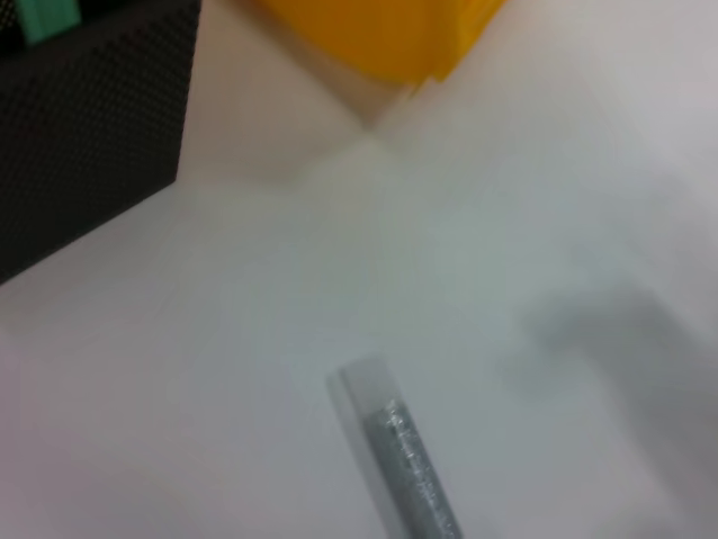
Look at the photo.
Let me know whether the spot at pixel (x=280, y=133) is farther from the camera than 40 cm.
No.

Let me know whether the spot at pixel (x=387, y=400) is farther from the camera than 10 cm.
Yes.

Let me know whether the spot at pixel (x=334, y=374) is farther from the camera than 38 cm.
No.

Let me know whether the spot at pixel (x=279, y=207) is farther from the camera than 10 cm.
Yes.

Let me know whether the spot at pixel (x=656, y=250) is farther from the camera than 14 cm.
Yes.

